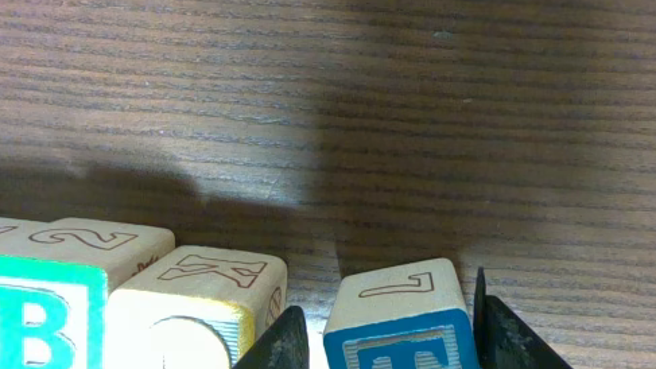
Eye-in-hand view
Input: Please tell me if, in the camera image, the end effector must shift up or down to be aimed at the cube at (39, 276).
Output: up
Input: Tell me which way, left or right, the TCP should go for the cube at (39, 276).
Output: left
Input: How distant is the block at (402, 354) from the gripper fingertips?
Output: ~0.015 meters
